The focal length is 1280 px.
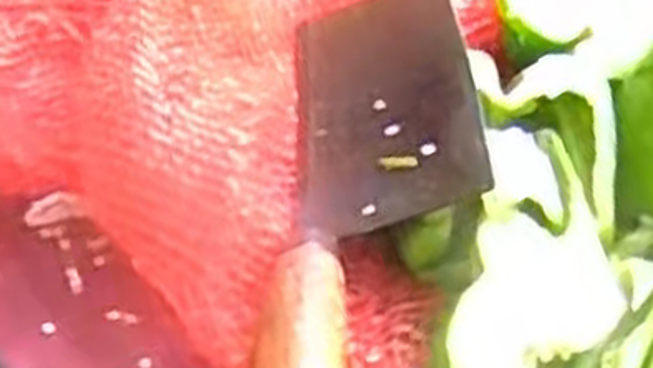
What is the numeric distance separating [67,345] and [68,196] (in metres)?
0.062

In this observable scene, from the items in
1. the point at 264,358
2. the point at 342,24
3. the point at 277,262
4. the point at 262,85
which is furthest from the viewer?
the point at 342,24

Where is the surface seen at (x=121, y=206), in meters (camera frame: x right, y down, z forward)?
(-0.076, 0.008, 0.481)

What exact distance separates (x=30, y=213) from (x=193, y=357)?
0.322 ft

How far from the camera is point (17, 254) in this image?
50.0 centimetres

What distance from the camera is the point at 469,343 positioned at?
0.421 m

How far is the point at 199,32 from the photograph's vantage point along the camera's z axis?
1.793ft

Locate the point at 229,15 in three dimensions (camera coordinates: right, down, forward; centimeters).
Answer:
(-4.3, -7.5, 57.7)

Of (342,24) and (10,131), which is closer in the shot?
(10,131)

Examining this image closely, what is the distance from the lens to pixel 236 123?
500 mm

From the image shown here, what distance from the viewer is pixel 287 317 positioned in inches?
17.13

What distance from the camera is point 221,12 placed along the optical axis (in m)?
0.573

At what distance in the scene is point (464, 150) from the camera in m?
0.495

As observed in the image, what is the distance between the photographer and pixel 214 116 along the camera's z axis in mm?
493

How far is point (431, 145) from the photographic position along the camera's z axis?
507mm

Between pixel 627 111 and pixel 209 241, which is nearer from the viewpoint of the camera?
pixel 209 241

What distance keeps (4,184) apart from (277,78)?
0.414 ft

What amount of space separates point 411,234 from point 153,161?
0.100 meters

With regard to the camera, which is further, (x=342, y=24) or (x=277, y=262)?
(x=342, y=24)

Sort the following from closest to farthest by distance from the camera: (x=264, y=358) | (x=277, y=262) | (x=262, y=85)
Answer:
(x=264, y=358) → (x=277, y=262) → (x=262, y=85)

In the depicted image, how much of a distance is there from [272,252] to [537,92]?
0.457 ft

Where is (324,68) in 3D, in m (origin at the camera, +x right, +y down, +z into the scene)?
(-0.001, -0.052, 0.578)

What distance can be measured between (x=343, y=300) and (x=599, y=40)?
19.1 centimetres
